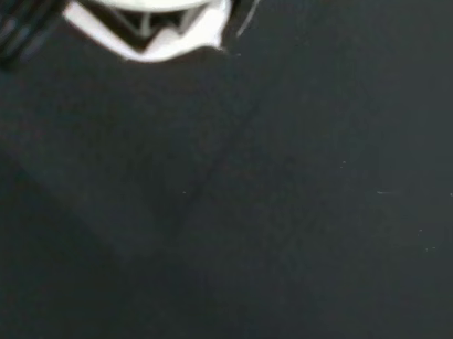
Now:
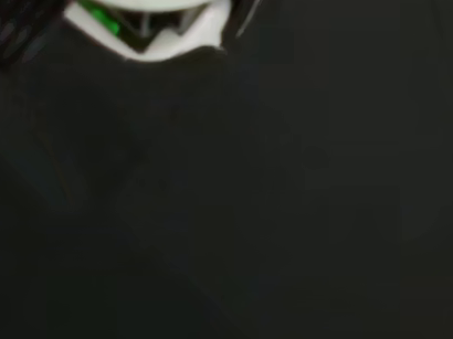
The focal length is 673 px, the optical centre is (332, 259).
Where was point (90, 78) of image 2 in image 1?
[146, 120]
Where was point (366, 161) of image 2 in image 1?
[435, 169]
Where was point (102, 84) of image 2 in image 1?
[158, 124]
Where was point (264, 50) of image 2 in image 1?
[314, 70]
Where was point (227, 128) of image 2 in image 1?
[287, 152]
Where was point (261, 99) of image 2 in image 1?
[317, 120]
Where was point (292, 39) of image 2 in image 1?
[341, 56]
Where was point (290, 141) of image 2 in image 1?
[353, 158]
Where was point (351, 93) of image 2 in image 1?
[410, 102]
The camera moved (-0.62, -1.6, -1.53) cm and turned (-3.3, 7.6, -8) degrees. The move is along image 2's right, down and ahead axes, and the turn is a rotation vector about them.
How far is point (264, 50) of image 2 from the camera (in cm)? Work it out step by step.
In image 1: (314, 70)
Lens distortion: small
Corrected for the turn = (314, 70) rotated by (3.3, -7.6, 8) degrees = (253, 18)
Parallax in y = 18 - 50 = -32 px
Pixels from centre = 18 - 259 = -241 px
Depth = (focal length × move down - pixels from centre × move ahead) / parallax = (673 × (-1.6) - (-241) × (-1.53)) / (-32) = (-1076.8 - 368.73) / (-32) = -1445.53 / (-32) = 45.2 cm
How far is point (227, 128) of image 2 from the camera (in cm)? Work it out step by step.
In image 1: (287, 152)
Lens distortion: small
Corrected for the turn = (287, 152) rotated by (3.3, -7.6, 8) degrees = (214, 98)
Parallax in y = 98 - 128 = -30 px
Pixels from centre = 98 - 259 = -161 px
Depth = (focal length × move down - pixels from centre × move ahead) / parallax = (673 × (-1.6) - (-161) × (-1.53)) / (-30) = (-1076.8 - 246.33) / (-30) = -1323.13 / (-30) = 44.1 cm
